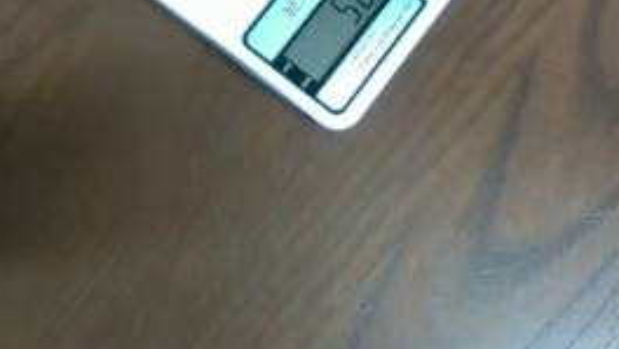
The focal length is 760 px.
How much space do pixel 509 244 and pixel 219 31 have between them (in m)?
0.163

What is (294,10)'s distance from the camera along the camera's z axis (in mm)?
341

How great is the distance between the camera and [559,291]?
0.343m

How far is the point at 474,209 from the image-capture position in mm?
349

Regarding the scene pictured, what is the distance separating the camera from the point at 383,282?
1.129 ft

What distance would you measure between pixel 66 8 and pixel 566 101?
239mm

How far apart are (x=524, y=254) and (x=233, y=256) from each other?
0.435 ft

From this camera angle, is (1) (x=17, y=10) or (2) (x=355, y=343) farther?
(1) (x=17, y=10)

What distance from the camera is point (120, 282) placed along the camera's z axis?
0.345 meters

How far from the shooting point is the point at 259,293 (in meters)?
0.344

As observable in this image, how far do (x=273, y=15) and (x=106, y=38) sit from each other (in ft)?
0.267

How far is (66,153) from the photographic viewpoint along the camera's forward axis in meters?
0.353

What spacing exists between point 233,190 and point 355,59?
0.266ft

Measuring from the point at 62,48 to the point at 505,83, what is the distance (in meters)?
0.208

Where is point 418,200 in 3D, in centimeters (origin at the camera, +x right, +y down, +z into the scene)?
(5.1, 1.2, 34.9)

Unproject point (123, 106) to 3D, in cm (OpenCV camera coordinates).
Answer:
(-8.5, -3.1, 35.6)

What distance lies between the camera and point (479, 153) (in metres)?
0.352

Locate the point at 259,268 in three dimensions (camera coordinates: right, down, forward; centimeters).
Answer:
(-2.2, 4.2, 34.5)

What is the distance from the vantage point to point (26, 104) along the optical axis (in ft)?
1.169
